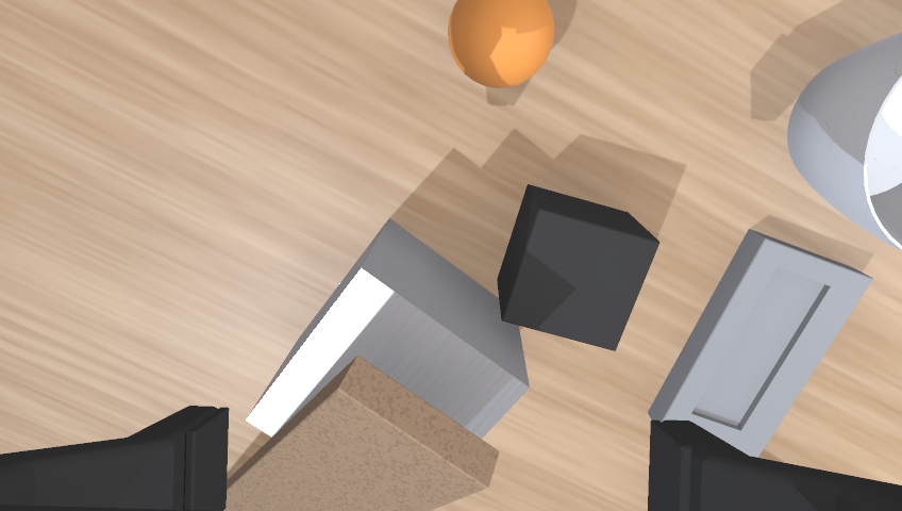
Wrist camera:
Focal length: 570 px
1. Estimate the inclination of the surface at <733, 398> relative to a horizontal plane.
0 degrees
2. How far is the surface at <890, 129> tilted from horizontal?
0 degrees
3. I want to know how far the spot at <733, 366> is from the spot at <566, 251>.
12cm
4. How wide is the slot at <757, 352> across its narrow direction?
3cm
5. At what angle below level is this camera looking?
72 degrees
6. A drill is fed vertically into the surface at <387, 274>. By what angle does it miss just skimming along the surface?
0 degrees
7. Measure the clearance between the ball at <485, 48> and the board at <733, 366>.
13cm
